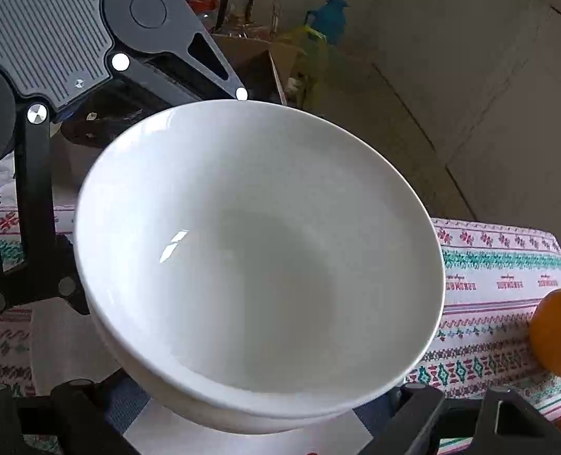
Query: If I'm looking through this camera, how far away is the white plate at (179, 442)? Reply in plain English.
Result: The white plate at (179, 442) has a depth from the camera of 142 mm.
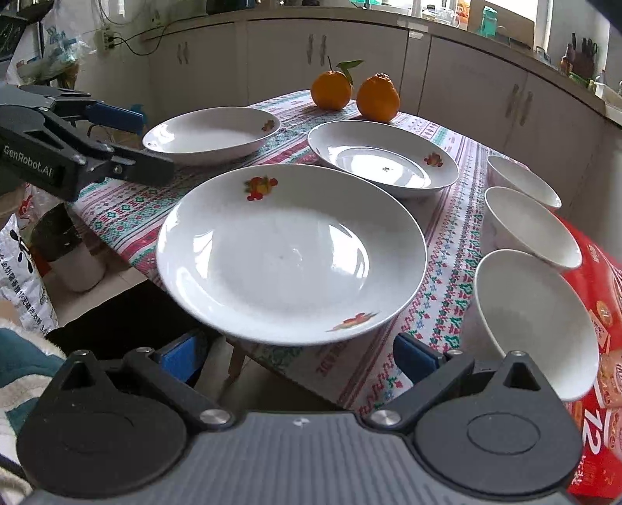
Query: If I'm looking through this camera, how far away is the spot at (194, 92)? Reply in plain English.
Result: The spot at (194, 92) has a depth from the camera of 1389 mm.
